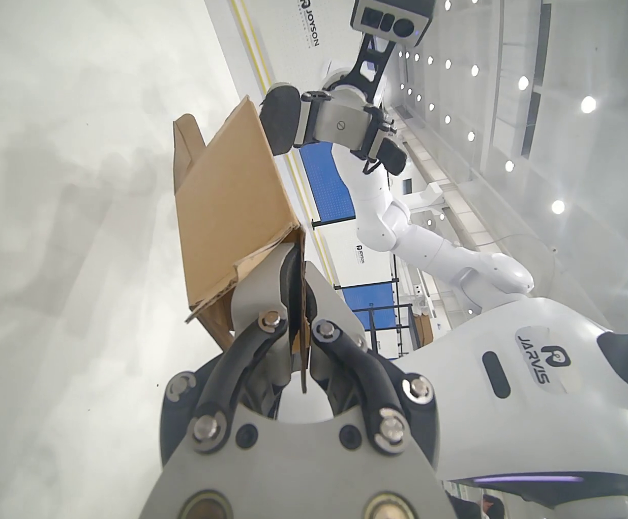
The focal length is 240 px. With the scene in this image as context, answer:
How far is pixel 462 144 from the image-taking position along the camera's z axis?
17.576ft

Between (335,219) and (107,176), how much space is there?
3379 mm

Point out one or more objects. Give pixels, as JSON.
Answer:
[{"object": "carton", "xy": [230, 205]}]

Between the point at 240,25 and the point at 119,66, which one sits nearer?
the point at 119,66

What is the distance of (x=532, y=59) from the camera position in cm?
332.0

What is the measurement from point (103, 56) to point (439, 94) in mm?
7261

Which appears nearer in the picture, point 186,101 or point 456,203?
point 186,101

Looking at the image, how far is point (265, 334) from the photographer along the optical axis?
0.267 feet

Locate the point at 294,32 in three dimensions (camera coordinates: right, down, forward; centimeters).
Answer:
(-18.8, -220.0, 229.1)

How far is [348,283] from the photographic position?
4.20 meters

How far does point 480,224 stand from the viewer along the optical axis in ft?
16.85

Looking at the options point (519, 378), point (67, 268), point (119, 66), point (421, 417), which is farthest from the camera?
point (519, 378)

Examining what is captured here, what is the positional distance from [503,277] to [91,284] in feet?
2.14

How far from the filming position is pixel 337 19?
7.179ft

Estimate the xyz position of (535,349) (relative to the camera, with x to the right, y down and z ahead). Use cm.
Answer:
(30.9, 12.4, 33.3)

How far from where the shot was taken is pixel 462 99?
4.99m

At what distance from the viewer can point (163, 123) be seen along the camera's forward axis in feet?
1.02

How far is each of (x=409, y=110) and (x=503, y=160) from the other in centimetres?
299.2
